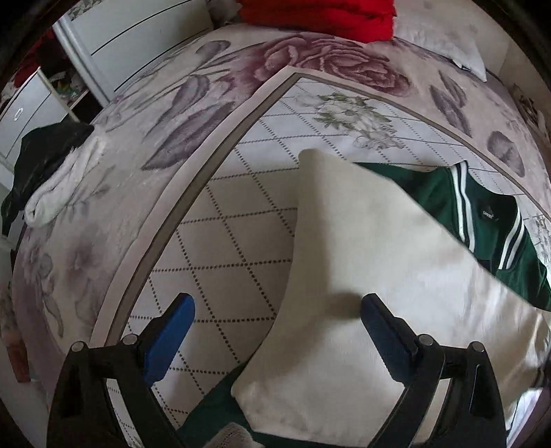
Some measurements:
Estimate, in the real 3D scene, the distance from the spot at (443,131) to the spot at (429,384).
I'd say 47.4 cm.

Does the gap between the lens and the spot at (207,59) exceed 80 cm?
No.

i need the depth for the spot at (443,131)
It's roughly 30.7 cm from the lens.

